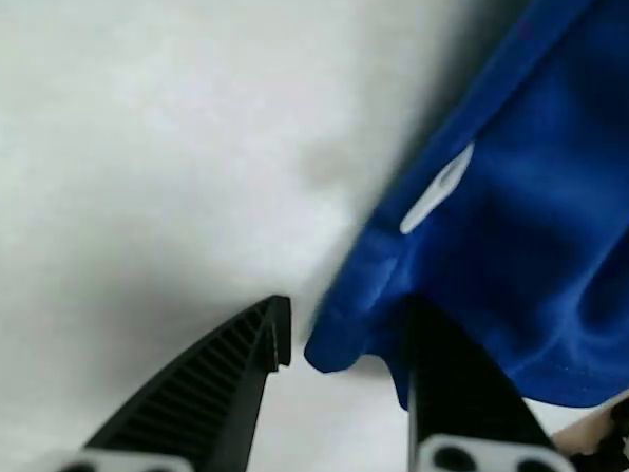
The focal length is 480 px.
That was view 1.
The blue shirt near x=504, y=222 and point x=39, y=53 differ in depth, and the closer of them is point x=39, y=53.
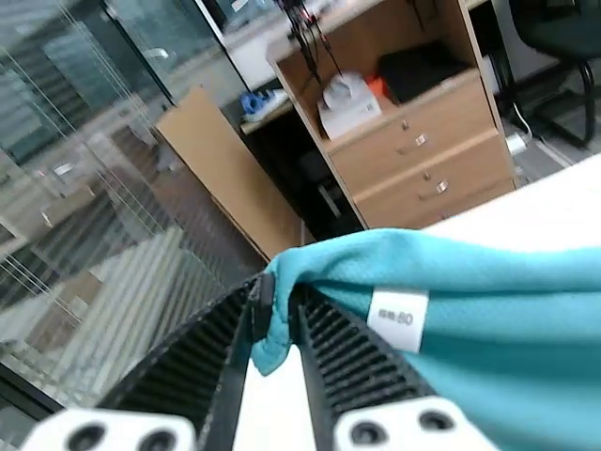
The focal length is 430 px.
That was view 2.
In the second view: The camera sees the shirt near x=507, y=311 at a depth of 12.1cm.
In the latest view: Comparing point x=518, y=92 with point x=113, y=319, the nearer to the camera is point x=113, y=319.
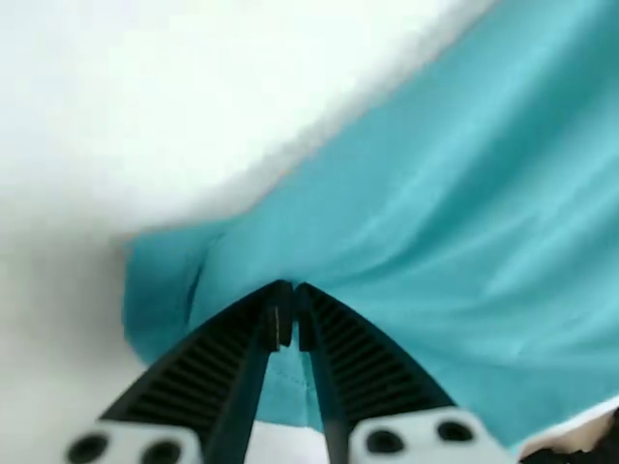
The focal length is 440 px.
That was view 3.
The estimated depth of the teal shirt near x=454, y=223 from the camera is 13.0cm.
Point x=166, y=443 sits 7.3cm from the camera.
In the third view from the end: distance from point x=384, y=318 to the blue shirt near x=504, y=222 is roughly 3.9cm
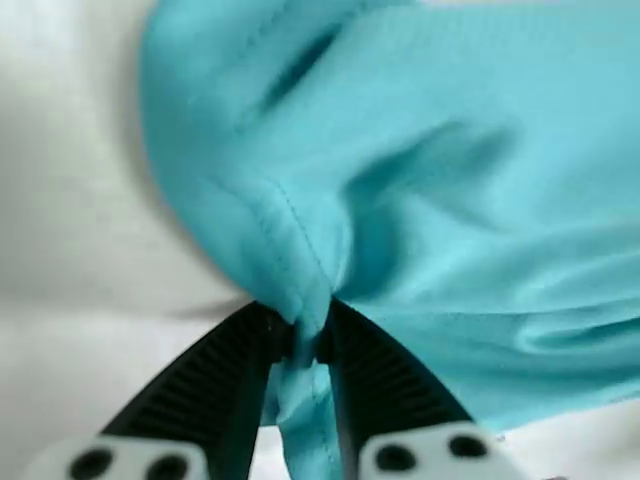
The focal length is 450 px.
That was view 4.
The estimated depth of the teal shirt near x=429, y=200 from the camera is 11.9cm.
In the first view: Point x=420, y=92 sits 9.7cm from the camera.
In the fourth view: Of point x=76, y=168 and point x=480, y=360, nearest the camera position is point x=76, y=168.
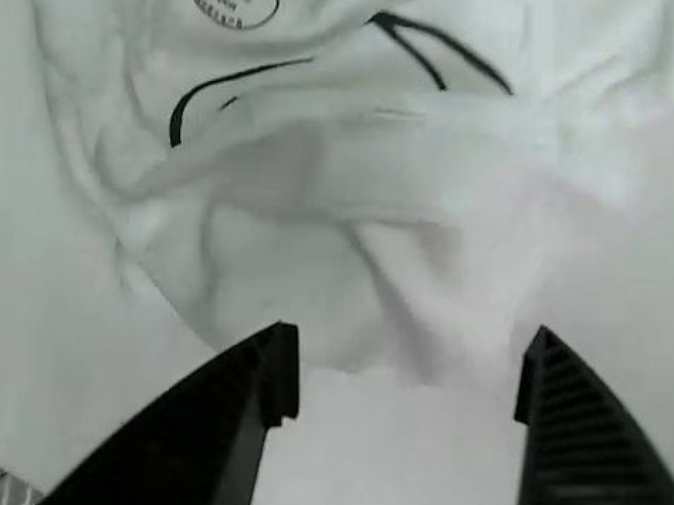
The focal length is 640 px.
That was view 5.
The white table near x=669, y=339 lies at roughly 17.2cm from the camera.
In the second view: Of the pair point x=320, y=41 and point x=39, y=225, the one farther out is point x=320, y=41.
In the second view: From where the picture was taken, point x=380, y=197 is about 138.2cm away.
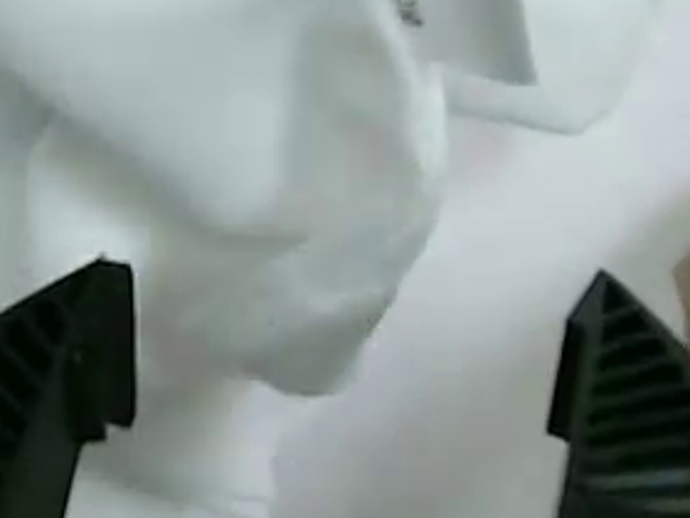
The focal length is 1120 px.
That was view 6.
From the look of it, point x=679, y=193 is 20.4cm from the camera.
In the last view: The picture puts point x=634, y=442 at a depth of 10.2cm.
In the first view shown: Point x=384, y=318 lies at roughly 13.0cm from the camera.
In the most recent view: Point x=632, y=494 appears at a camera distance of 9.6cm.
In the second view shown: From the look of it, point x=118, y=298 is 84.6cm from the camera.
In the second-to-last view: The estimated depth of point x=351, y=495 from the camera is 20.8cm.
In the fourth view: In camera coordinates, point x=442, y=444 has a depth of 7.5cm.
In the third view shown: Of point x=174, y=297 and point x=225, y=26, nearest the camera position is point x=225, y=26.
